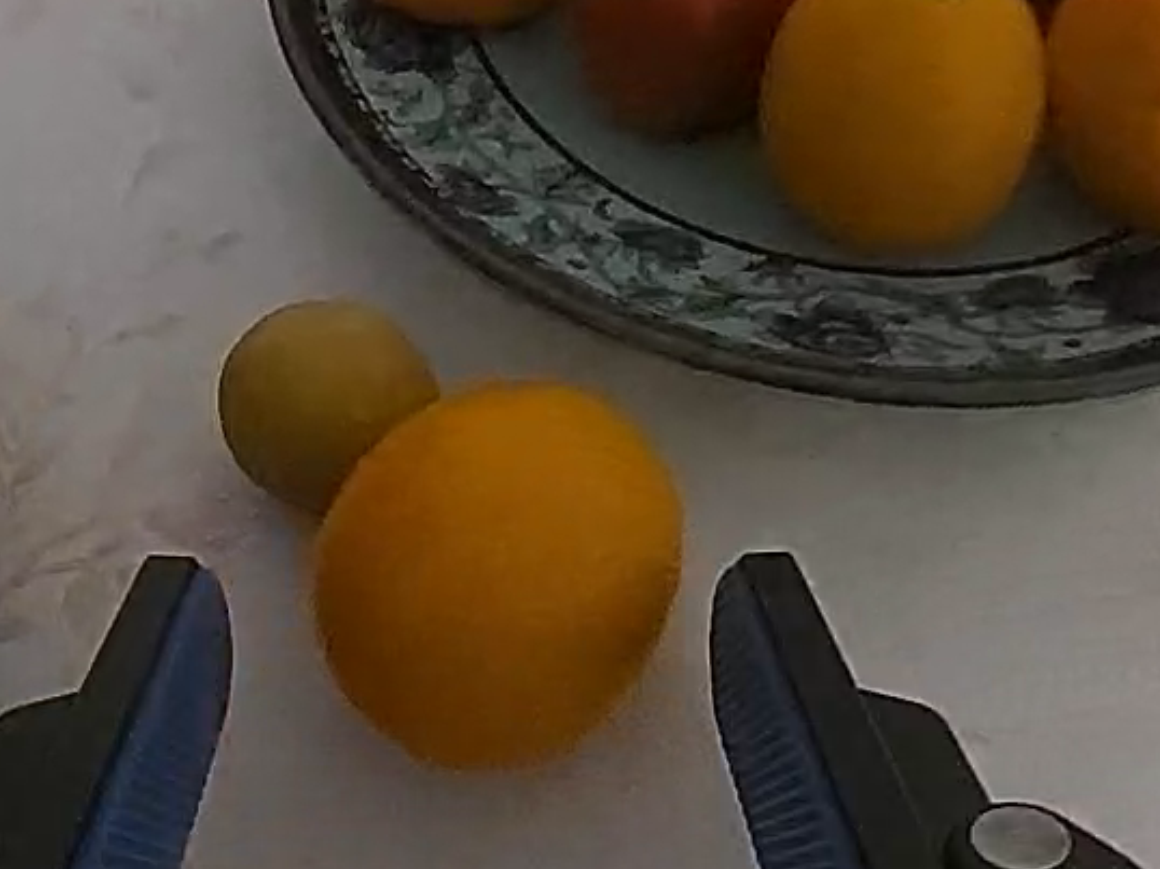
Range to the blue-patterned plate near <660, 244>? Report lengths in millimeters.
156 millimeters.
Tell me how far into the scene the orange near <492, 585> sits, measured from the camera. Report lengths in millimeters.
114 millimeters.
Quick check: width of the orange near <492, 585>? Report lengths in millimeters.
37 millimeters.
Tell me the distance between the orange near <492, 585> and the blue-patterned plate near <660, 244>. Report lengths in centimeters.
6 centimeters.
